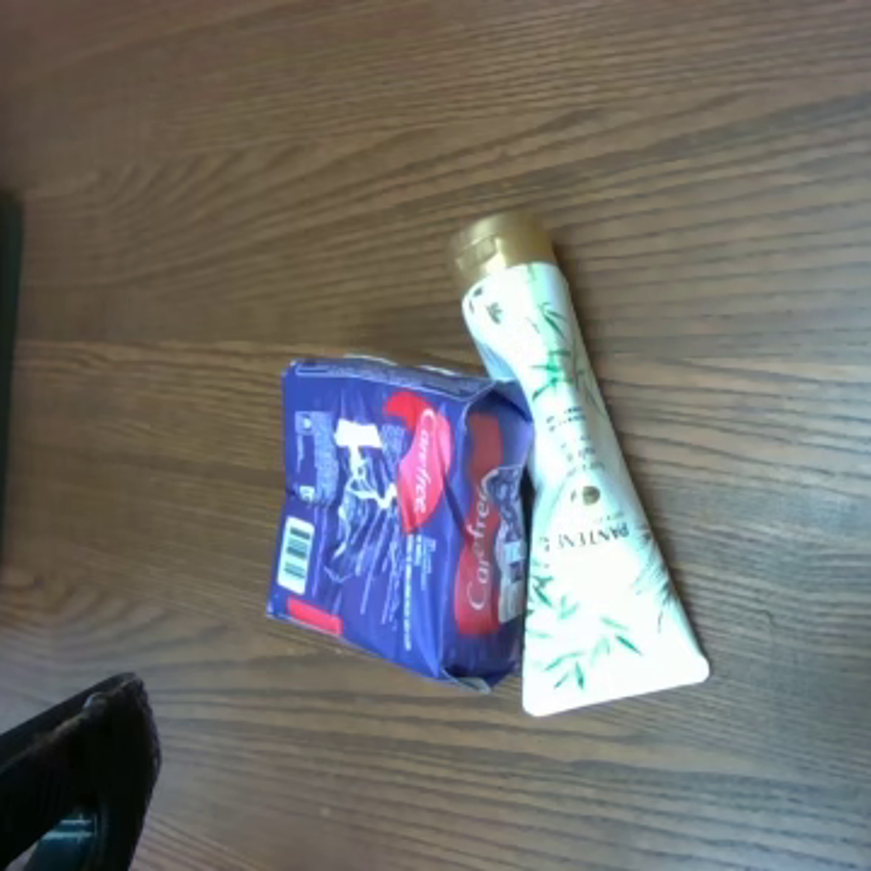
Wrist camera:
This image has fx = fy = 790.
Would a rightward sideways sweep of the gripper, in the camera's view, be the direction that could clip the barcode? No
Which vertical edge of the frame is not the closest one to the barcode, left or right? Right
